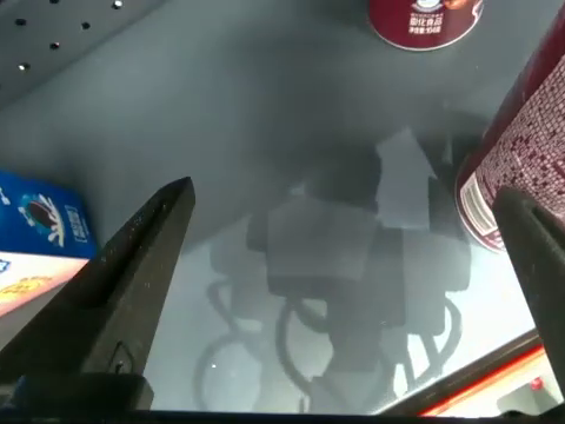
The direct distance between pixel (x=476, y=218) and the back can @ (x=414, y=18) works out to 4.2 in.
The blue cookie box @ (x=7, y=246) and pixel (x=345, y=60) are 7.6 in apart.
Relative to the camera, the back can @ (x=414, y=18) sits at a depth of 7.6 in.
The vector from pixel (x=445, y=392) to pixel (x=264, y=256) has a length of 4.4 in.
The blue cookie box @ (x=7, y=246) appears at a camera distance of 7.1 in.
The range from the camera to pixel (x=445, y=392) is 6.9 in.
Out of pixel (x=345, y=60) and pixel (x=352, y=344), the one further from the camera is pixel (x=345, y=60).
